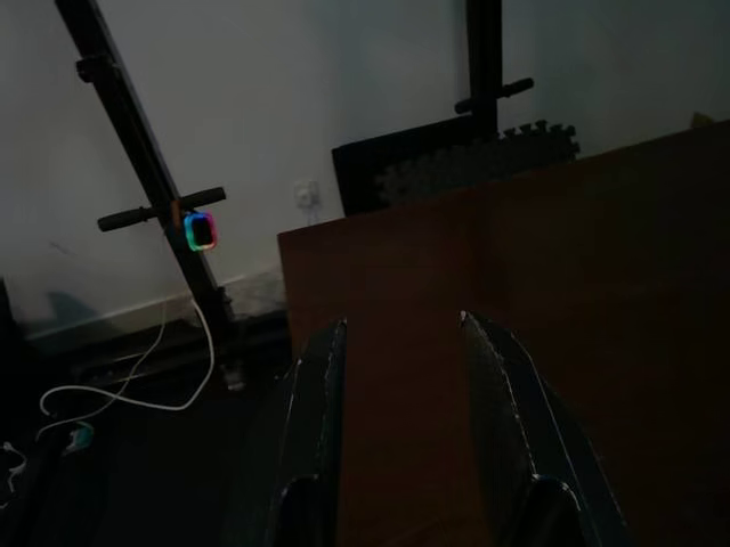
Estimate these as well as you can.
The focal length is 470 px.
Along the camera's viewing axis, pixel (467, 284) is 39.4 cm out.
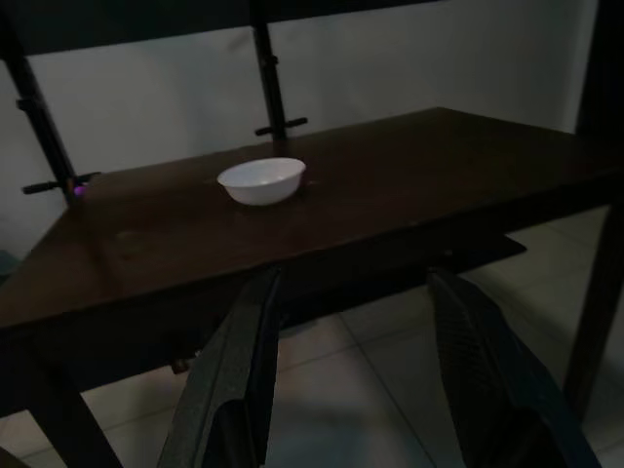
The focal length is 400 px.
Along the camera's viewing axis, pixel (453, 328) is 8.9 cm out.
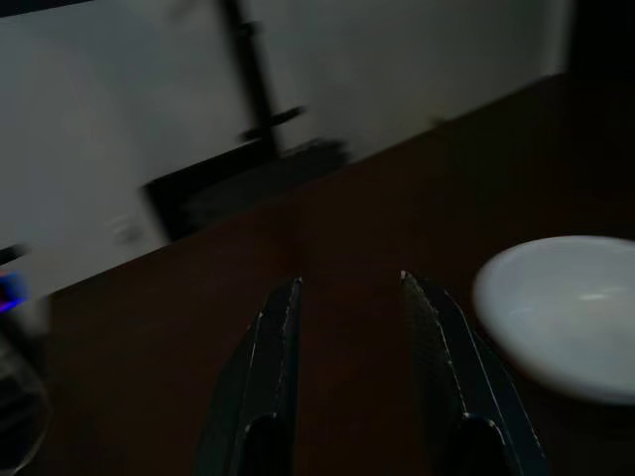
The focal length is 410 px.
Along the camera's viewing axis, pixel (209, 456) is 6.1 cm out.
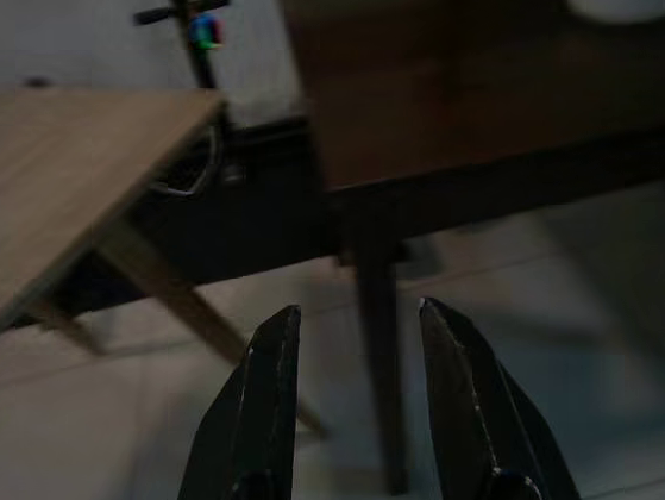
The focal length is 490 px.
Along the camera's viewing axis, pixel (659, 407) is 80.3 cm out.
